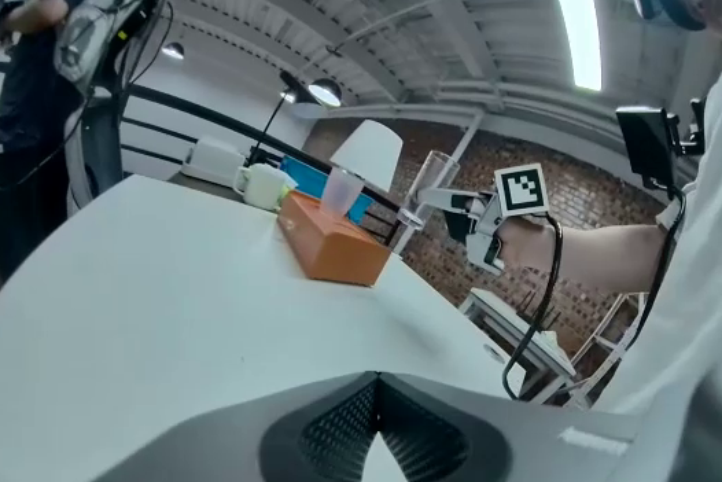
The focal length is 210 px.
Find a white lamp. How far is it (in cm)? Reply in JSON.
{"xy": [368, 158], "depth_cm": 56.3}
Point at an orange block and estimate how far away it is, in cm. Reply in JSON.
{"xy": [331, 249], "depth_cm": 30.3}
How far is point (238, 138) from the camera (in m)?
3.328
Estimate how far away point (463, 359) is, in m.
0.339
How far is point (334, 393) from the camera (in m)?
0.078
